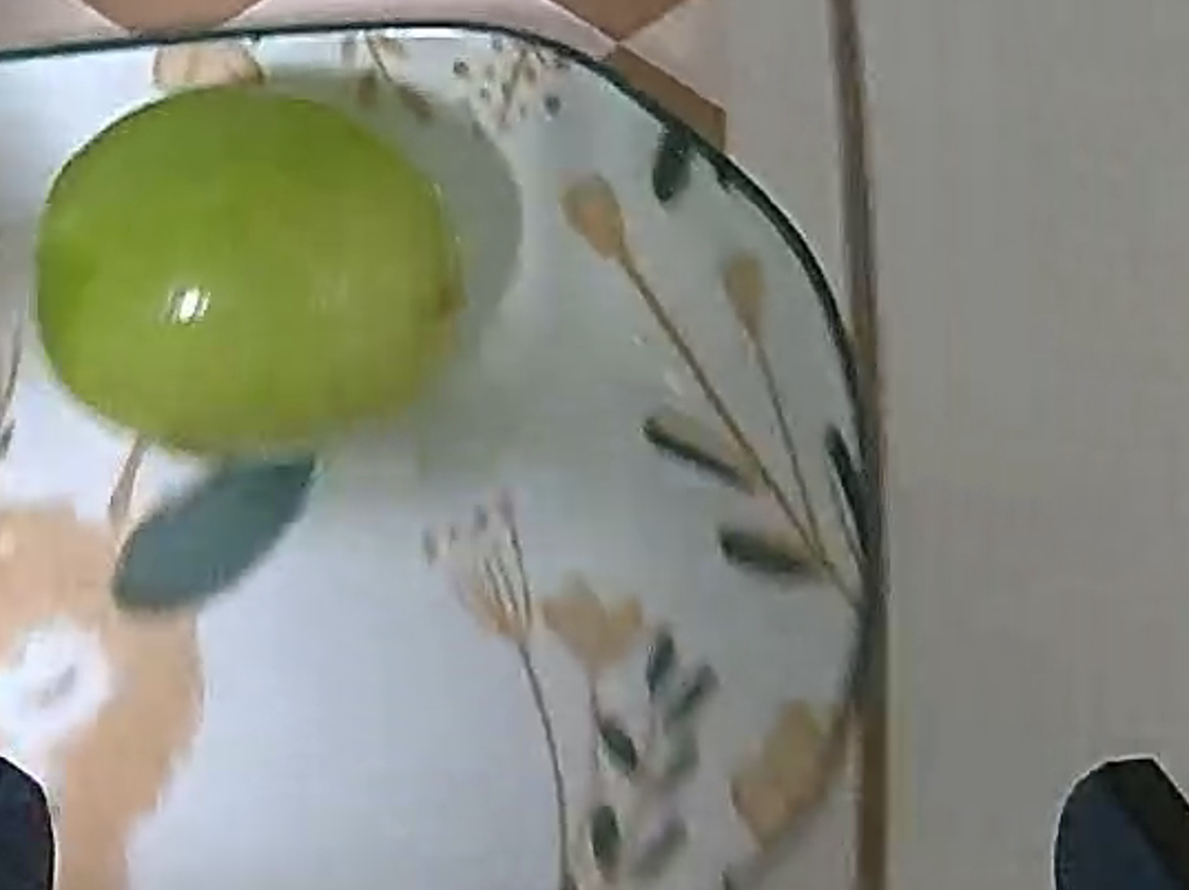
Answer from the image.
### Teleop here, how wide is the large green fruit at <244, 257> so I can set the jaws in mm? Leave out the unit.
59

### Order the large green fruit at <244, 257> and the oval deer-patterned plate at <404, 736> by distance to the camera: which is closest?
large green fruit

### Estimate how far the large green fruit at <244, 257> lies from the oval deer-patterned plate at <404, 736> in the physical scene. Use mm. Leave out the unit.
79

